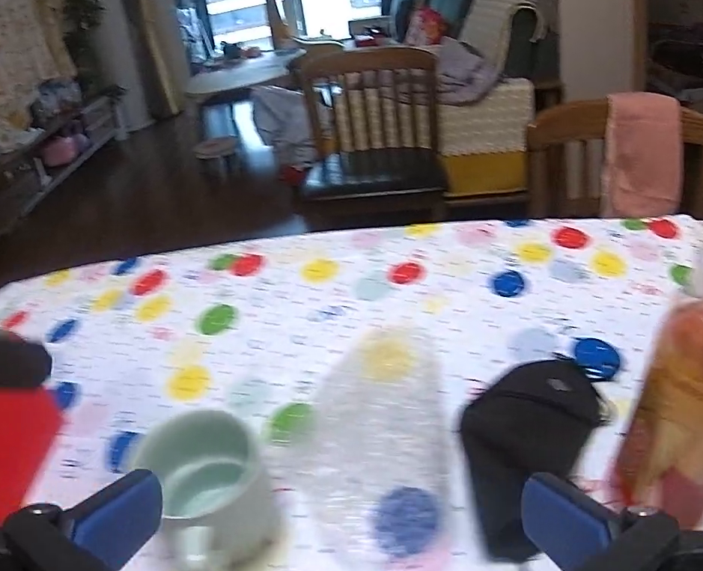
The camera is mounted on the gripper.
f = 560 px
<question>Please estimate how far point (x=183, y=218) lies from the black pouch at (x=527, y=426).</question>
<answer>approx. 253.9 cm</answer>
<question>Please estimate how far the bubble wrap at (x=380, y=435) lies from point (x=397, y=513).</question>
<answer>approx. 7.1 cm</answer>
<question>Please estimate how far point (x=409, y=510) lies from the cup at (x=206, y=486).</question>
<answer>approx. 13.7 cm</answer>
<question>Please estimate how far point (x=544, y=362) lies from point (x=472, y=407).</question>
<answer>approx. 8.4 cm</answer>
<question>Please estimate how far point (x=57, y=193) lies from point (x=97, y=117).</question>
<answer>approx. 78.5 cm</answer>
